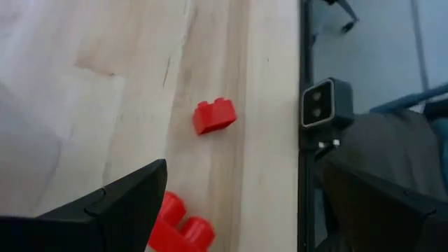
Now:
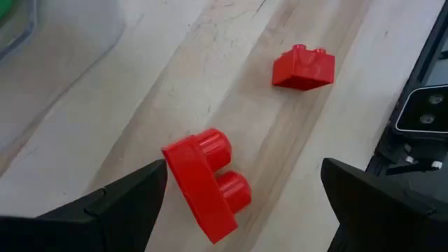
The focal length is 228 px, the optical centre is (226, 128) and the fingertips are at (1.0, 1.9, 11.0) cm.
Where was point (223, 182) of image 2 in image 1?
[186, 230]
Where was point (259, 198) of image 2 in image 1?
[225, 226]
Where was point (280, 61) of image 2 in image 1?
[195, 116]
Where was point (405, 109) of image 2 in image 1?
[304, 109]
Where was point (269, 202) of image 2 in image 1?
[234, 226]
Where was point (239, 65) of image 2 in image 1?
[165, 132]
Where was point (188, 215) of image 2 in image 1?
out of view
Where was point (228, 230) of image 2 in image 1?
out of view
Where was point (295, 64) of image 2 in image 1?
[204, 118]
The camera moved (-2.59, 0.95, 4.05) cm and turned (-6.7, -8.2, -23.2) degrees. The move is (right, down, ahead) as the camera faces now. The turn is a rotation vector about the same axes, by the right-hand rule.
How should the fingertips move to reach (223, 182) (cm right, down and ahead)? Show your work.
Match in image 1: (186, 230)
Lens distortion: small
With the camera's turn undone = (186, 230) rotated by (6.7, 8.2, 23.2) degrees = (190, 182)
Shift in x = 190 - 223 = -33 px
Pixels from centre = 190 - 226 = -36 px
Depth = (focal length * move right - pixels from centre * move ahead) / shift = (228 * (-2.59) - (-36) * 4.05) / (-33) = (-590.52 - (-145.8)) / (-33) = -444.72 / (-33) = 13.5 cm
Right of the camera = (x - centre x) * depth / focal length = (223 - 226) * 13.5 / 228 = -0.2 cm
Down from the camera = (y - centre y) * depth / focal length = (182 - 128) * 13.5 / 228 = 3.2 cm
From the fingertips = (right, down, depth) - fingertips = (-0.2, 3.2, 13.5) - (1.0, 1.9, 11.0) = (-1.2, 1.3, 2.5) cm
Between the fingers? no
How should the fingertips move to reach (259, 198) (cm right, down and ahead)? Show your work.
Match in image 1: (225, 226)
Lens distortion: small
With the camera's turn undone = (225, 226) rotated by (6.7, 8.2, 23.2) degrees = (224, 195)
Shift in x = 224 - 259 = -35 px
Pixels from centre = 224 - 226 = -2 px
Depth = (focal length * move right - pixels from centre * move ahead) / shift = (228 * (-2.59) - (-2) * 4.05) / (-35) = (-590.52 - (-8.1)) / (-35) = -582.42 / (-35) = 16.6 cm
Right of the camera = (x - centre x) * depth / focal length = (259 - 226) * 16.6 / 228 = 2.4 cm
Down from the camera = (y - centre y) * depth / focal length = (198 - 128) * 16.6 / 228 = 5.1 cm
From the fingertips = (right, down, depth) - fingertips = (2.4, 5.1, 16.6) - (1.0, 1.9, 11.0) = (1.4, 3.2, 5.6) cm
Between the fingers? no
